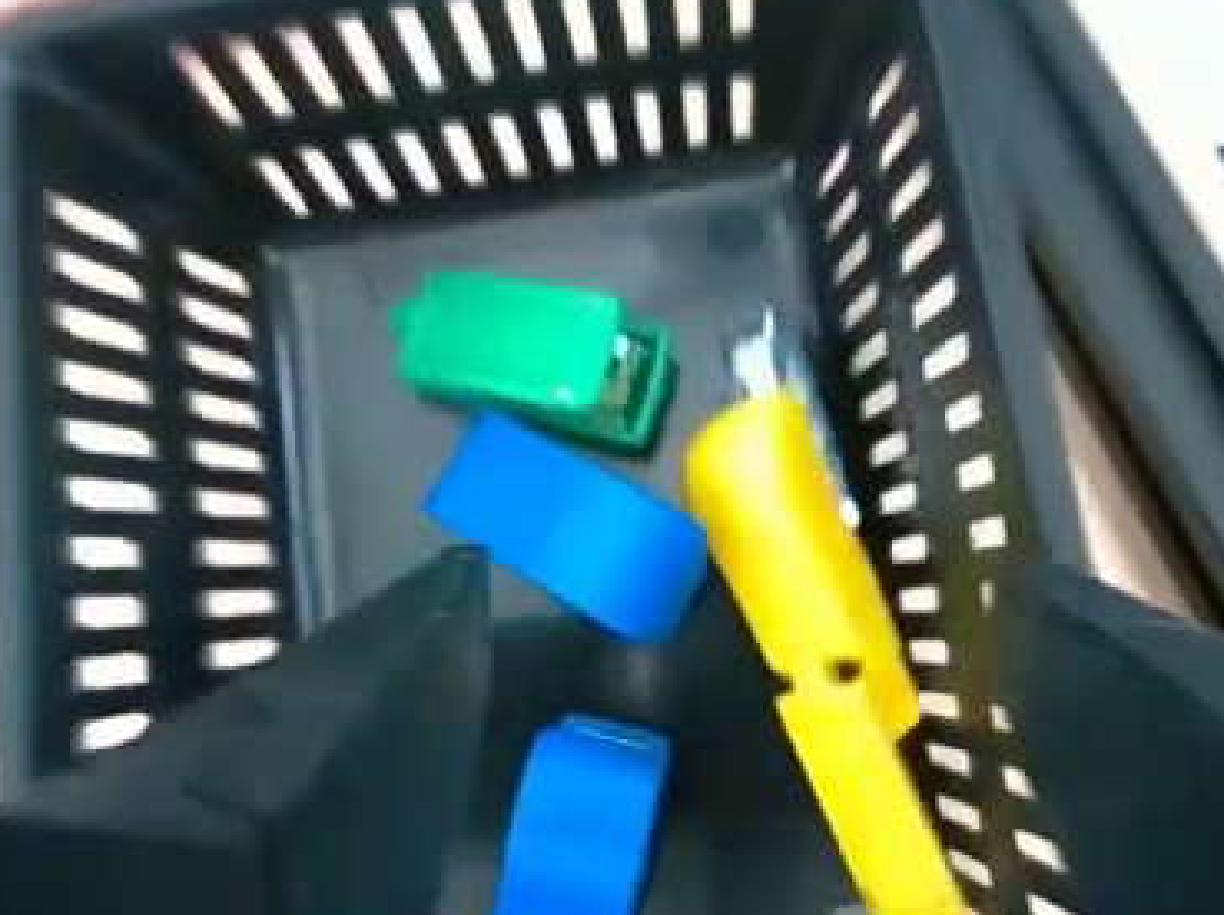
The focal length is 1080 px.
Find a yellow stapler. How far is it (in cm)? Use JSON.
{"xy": [817, 648], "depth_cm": 14.4}
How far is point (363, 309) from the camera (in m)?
0.174
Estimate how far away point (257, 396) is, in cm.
16.7
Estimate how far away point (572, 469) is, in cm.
14.4
